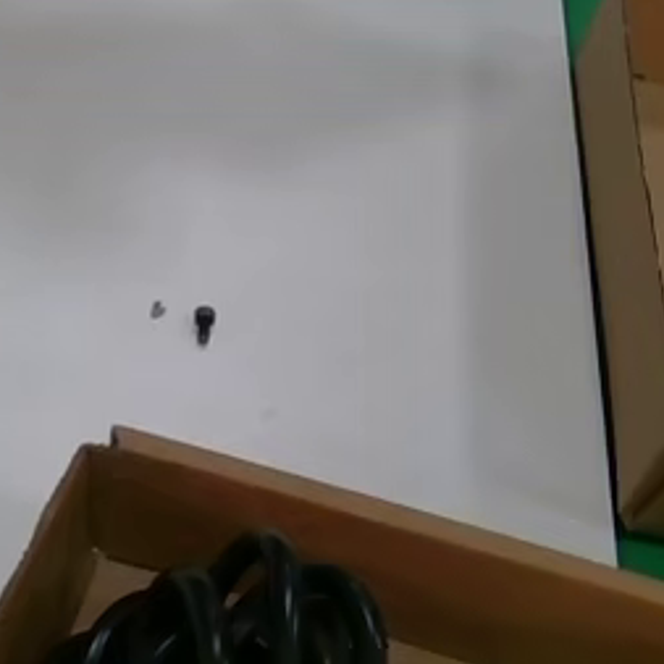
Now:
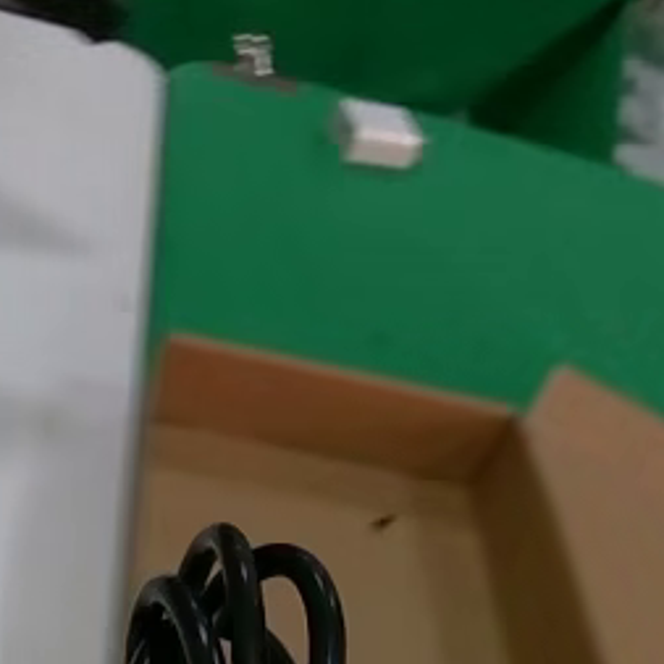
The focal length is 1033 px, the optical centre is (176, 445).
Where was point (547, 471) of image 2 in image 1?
out of view
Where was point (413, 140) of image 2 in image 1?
out of view
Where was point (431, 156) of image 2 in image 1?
out of view
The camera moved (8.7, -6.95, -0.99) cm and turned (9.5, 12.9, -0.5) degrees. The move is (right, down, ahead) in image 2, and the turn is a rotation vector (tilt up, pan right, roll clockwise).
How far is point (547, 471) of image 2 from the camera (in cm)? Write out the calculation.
In image 1: out of view, so can't triangulate
Depth by eye ≈ 47.0 cm
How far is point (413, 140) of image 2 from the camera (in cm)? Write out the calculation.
In image 1: out of view, so can't triangulate
Depth by eye ≈ 73.9 cm
